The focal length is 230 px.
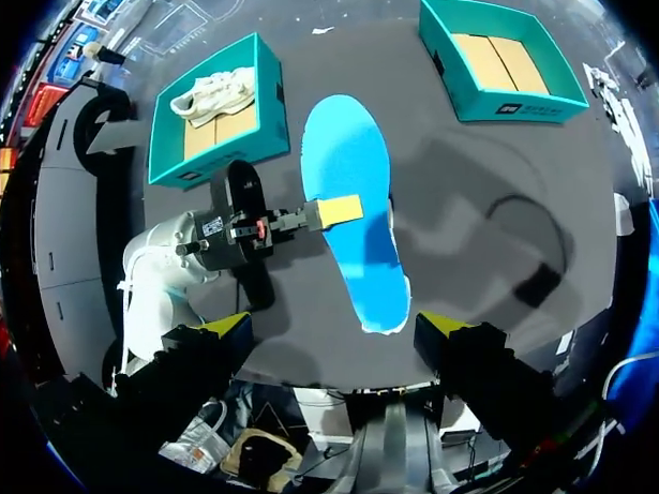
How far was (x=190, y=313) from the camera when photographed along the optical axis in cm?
27.1

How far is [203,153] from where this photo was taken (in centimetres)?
38.9

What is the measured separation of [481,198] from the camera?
40.1cm

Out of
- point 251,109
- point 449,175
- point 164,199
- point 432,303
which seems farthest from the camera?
point 164,199

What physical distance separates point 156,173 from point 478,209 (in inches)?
31.65

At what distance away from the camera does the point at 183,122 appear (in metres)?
0.550

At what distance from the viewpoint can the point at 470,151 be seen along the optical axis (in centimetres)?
39.2

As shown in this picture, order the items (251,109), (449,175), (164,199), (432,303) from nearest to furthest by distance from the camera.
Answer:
(449,175) → (432,303) → (251,109) → (164,199)

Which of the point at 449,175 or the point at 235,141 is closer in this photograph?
the point at 235,141

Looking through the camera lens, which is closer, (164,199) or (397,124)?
(397,124)

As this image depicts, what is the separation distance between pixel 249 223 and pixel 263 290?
15.02 inches

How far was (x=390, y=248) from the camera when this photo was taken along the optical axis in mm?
214

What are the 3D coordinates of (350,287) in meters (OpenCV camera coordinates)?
(0.022, 0.041, 0.228)

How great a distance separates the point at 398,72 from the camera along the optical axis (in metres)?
0.403

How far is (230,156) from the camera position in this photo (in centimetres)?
44.5

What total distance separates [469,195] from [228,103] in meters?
0.621

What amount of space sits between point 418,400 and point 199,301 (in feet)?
2.968

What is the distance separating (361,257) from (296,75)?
52.6 centimetres

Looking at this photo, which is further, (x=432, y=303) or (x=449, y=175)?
(x=432, y=303)

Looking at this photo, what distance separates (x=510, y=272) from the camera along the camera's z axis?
15.70 inches

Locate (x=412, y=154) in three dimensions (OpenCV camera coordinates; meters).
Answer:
(0.173, -0.192, 0.427)

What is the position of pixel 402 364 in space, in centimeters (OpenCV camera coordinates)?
(17.5, 29.0, 48.1)

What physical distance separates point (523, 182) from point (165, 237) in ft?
2.211
